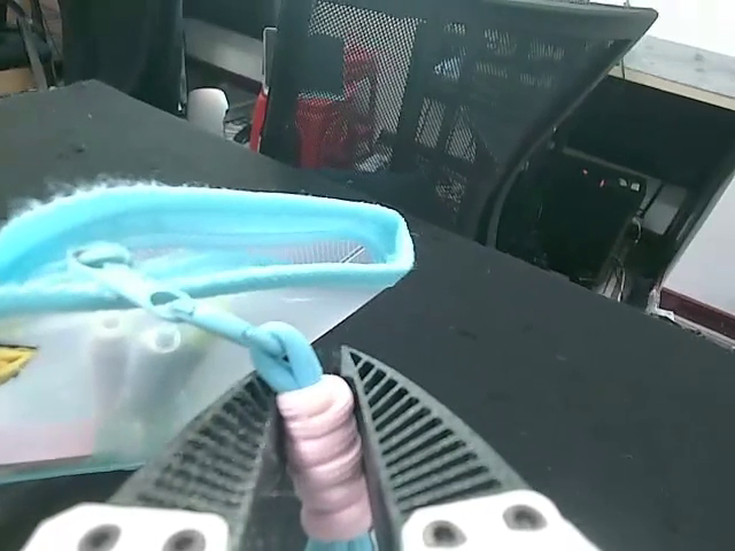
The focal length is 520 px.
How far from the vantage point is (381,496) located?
86mm

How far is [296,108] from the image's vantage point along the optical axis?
0.603 meters

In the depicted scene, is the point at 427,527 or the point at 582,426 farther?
the point at 582,426

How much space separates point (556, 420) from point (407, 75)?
414 mm

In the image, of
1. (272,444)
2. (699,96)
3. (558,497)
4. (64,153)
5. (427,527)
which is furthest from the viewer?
(699,96)

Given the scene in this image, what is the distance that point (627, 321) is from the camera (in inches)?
16.12

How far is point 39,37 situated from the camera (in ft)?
5.775

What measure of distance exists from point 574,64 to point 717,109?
2.798ft

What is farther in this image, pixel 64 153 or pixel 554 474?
pixel 64 153

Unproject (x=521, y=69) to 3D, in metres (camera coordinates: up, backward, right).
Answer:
(0.229, -0.597, 0.183)

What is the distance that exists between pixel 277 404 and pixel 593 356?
1.075 ft

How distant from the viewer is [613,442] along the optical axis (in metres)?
0.322

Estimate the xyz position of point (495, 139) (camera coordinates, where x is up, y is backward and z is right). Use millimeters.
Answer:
(163, -653, 168)

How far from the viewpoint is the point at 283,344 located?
113 millimetres

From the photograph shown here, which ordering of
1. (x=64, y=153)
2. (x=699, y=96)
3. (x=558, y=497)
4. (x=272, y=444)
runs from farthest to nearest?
(x=699, y=96)
(x=64, y=153)
(x=558, y=497)
(x=272, y=444)

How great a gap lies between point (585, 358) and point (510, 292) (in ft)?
0.252

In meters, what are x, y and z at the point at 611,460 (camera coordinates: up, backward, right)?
(-0.115, -0.312, 0.149)

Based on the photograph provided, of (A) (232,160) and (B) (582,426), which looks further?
(A) (232,160)

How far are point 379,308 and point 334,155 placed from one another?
314mm

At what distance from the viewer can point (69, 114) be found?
1.903ft

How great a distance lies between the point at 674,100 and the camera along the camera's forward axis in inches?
48.73

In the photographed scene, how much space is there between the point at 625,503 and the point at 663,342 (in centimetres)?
15.2

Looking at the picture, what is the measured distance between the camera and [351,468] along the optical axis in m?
0.107
